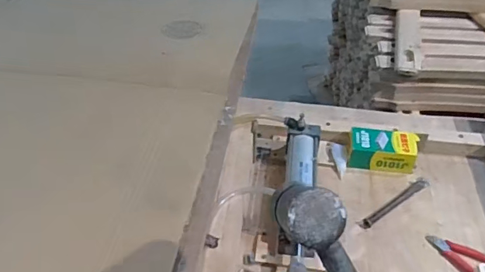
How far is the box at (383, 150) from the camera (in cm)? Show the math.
Edge pixels: (349, 147), (417, 153)
Physical size ~ 13.1 cm
Size in the image = sqrt((417 - 349)**2 + (153 - 147)**2) = 68 px
Focal length ~ 450 px
Depth = focal length * physical size / size in the image = 450 * 13.1 / 68 = 86.7 cm
